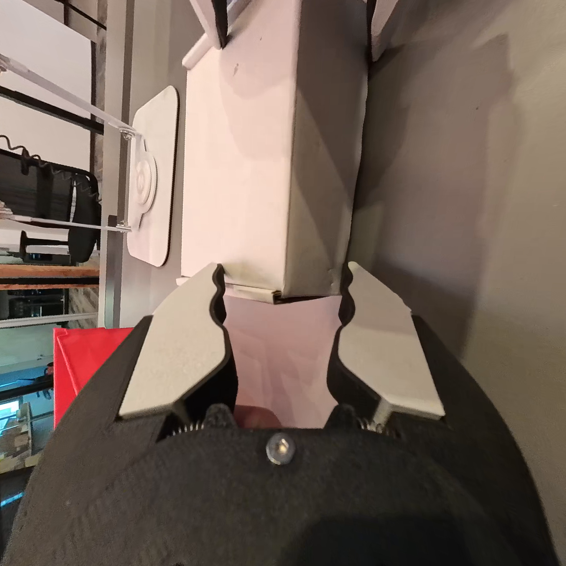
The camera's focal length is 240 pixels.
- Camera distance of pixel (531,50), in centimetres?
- 9.1 centimetres, roughly.
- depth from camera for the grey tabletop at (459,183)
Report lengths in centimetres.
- Around 10.7 centimetres.
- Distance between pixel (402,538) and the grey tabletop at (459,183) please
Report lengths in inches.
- That's roughly 4.9 inches.
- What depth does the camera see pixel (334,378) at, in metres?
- 0.073 metres, roughly.
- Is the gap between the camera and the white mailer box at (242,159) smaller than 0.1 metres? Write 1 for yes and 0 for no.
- 0
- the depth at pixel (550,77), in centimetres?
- 8.8 centimetres, roughly.
